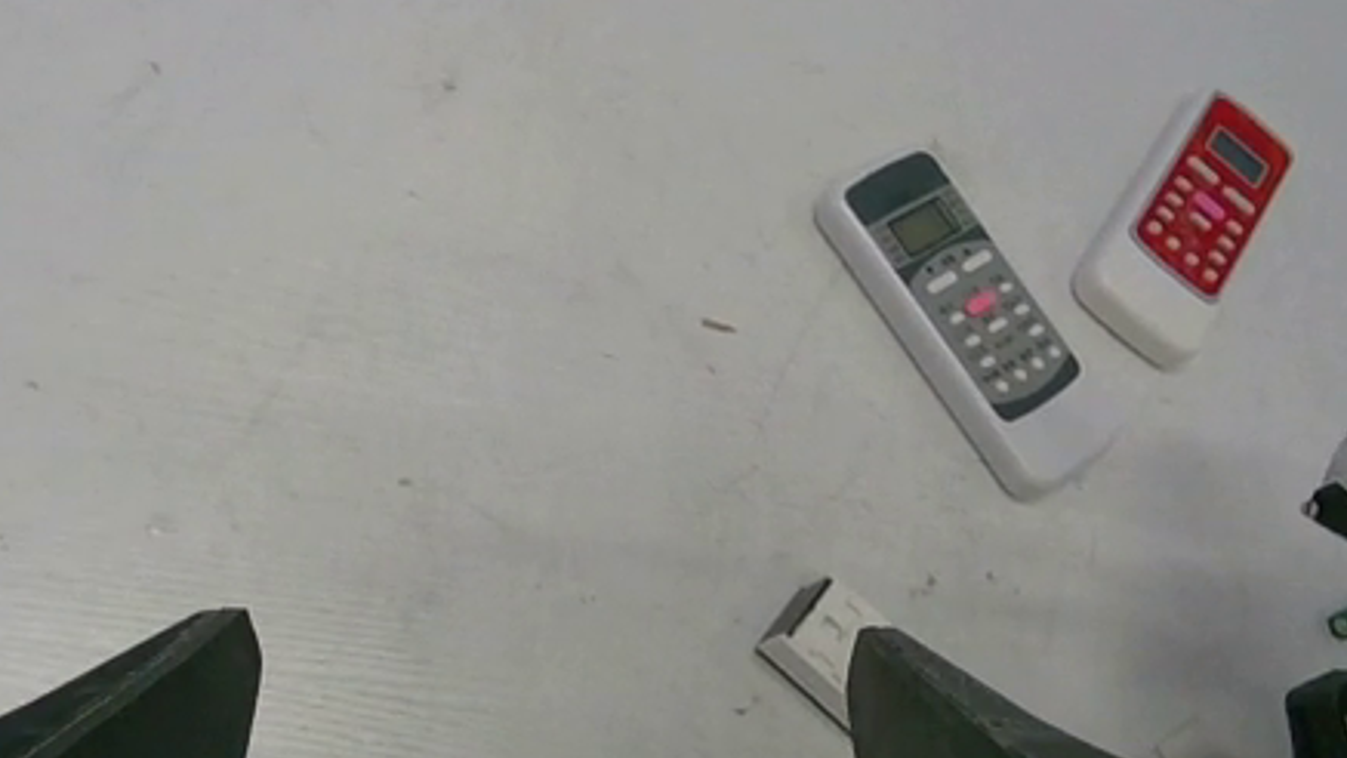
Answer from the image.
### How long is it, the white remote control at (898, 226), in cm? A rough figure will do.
13 cm

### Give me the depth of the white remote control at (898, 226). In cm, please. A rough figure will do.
43 cm

